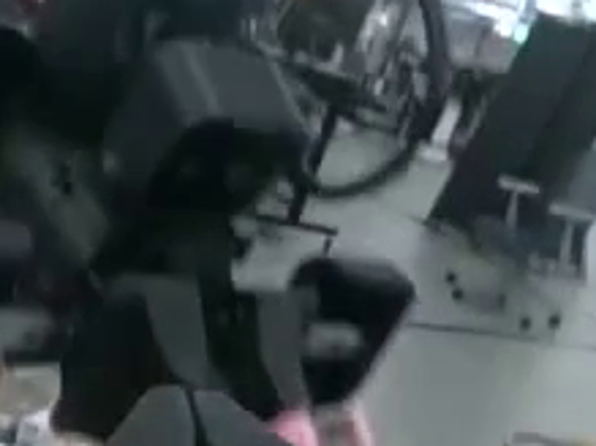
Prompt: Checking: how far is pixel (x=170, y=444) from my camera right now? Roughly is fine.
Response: 84 mm

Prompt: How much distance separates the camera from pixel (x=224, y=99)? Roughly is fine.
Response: 271 mm

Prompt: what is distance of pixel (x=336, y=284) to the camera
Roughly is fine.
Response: 323 mm

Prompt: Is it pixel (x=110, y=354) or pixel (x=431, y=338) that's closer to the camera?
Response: pixel (x=110, y=354)

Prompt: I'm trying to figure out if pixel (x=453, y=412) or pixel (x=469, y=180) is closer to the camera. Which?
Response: pixel (x=453, y=412)

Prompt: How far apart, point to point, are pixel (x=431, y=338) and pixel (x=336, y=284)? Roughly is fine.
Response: 4491 mm

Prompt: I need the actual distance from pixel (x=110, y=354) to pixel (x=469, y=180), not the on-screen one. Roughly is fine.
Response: 6148 mm

